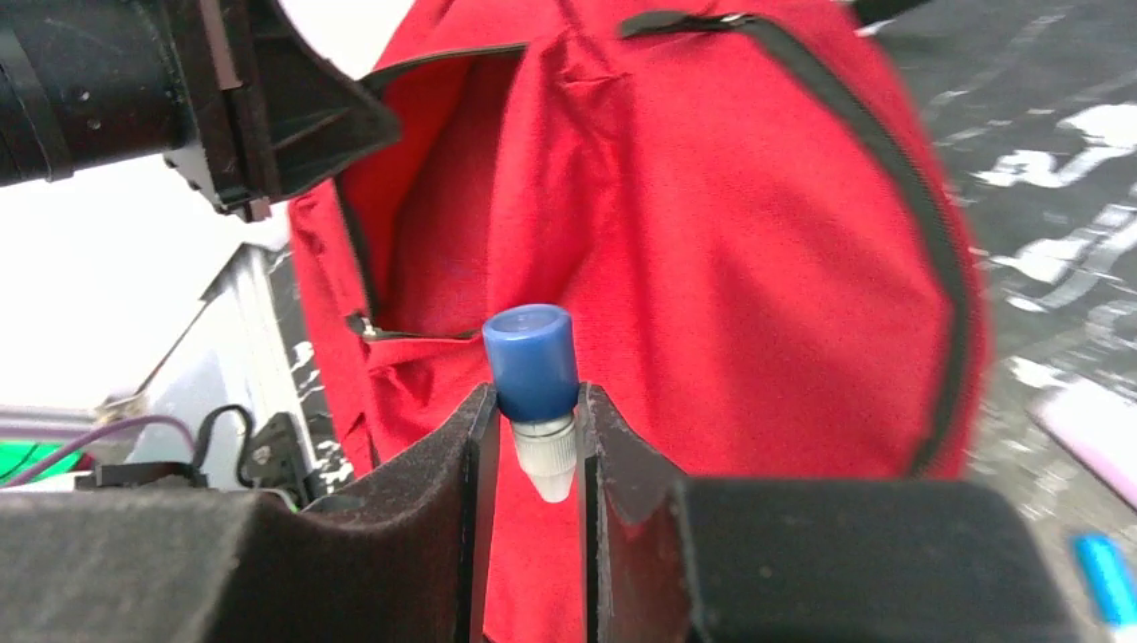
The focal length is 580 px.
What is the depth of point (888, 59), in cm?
29.1
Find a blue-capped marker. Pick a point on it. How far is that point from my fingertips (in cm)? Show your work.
Where the fingertips would meet: pixel (538, 396), depth: about 14.9 cm
Blue-capped marker: pixel (532, 359), depth: about 12.9 cm
Forward = object depth - fingertip depth = 12.9 - 14.9 = -2.0 cm
Right of the fingertips: about 0.0 cm
Down from the fingertips: about -1.0 cm
Straight-line distance = sqrt(forward^2 + right^2 + down^2) = sqrt((-2.0)^2 + 0.0^2 + (-1.0)^2) = 2.2 cm
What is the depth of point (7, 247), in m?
0.505
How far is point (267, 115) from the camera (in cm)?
22.0
